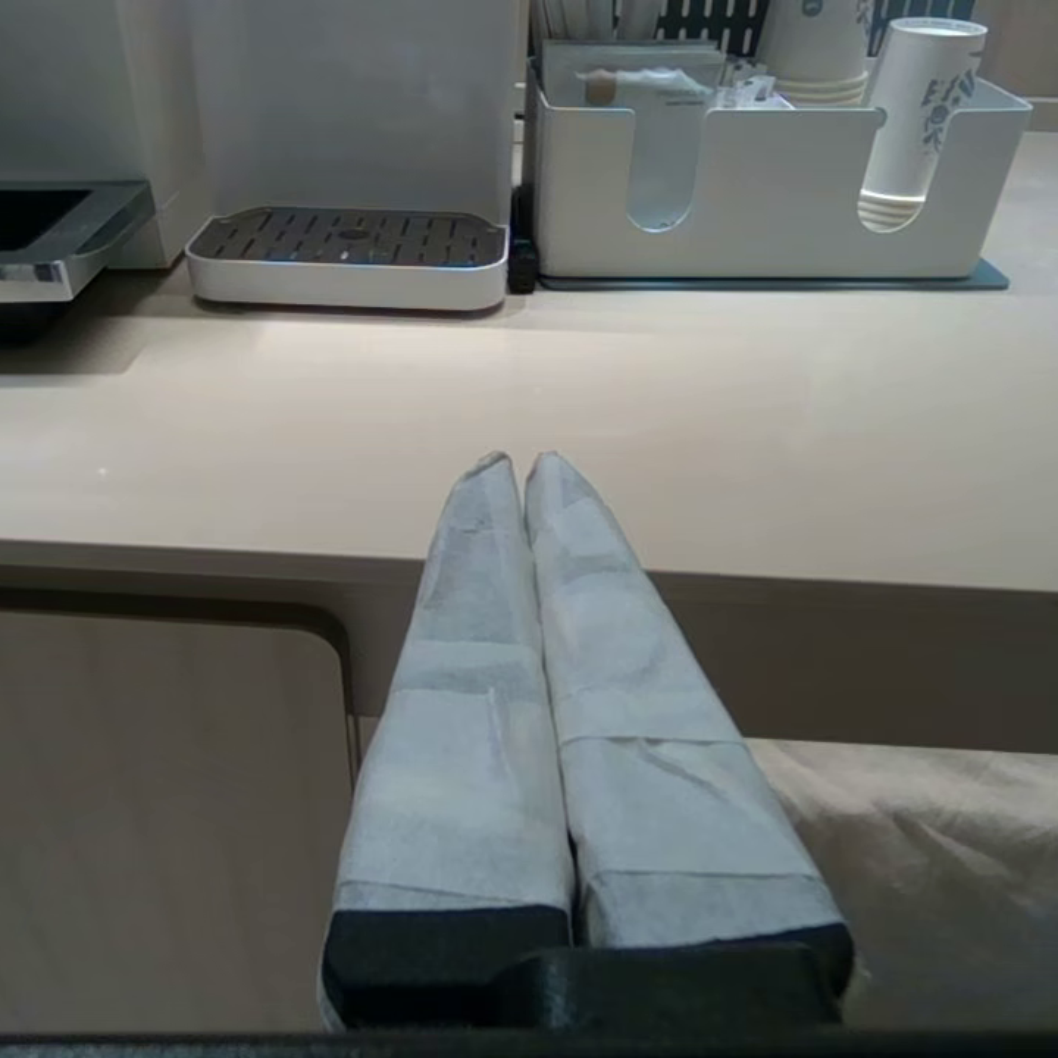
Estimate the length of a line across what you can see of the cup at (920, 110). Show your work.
Actual size ≈ 4.7 cm
Edges: (867, 99), (952, 117)
Size in pixels = √((952 - 867)² + (117 - 99)²) = 87 px
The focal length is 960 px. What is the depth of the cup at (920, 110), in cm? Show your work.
Depth = focal length · actual size / size in pixels = 960 · 4.7 / 87 = 51.9 cm
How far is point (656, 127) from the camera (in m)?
0.532
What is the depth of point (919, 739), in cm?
41.8
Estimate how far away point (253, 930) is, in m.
0.545
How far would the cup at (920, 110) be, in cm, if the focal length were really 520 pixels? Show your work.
Depth = focal length · actual size / size in pixels = 520 · 4.7 / 87 = 28.1 cm
